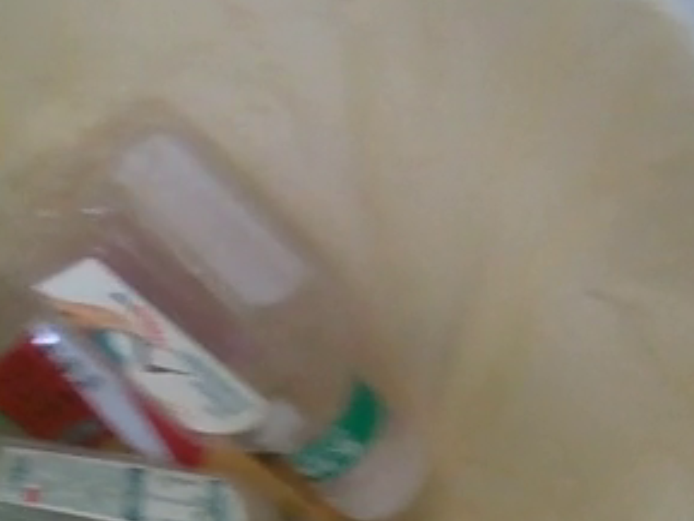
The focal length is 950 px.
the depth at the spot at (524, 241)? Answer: I'd say 23.3 centimeters.
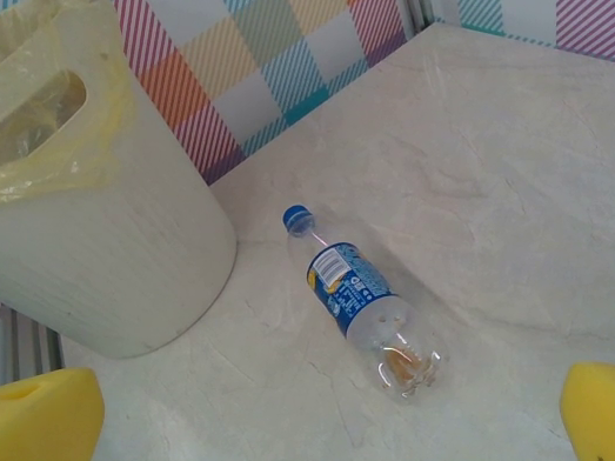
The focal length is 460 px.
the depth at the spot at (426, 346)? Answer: I'd say 36.0 centimeters.
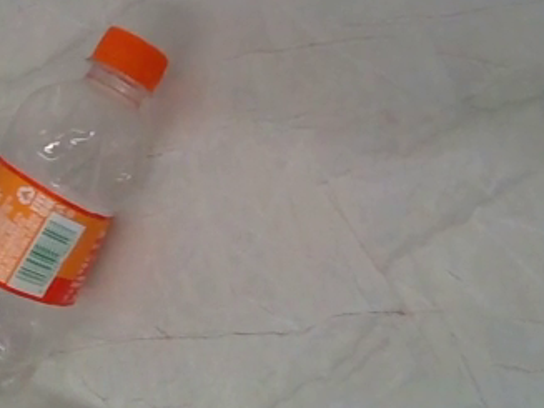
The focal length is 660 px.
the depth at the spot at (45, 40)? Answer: I'd say 32.4 centimeters.
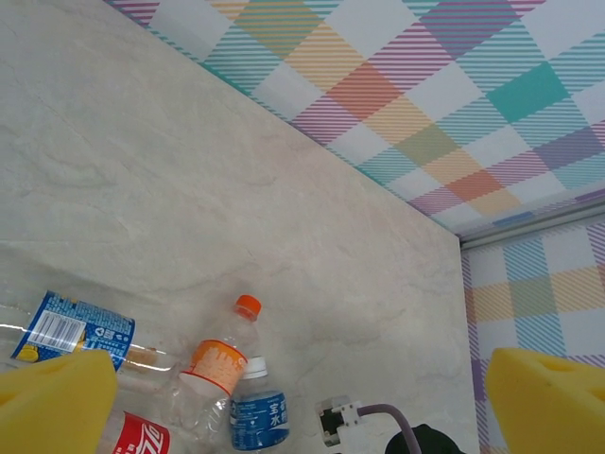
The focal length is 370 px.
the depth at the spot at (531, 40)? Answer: I'd say 48.8 centimeters.
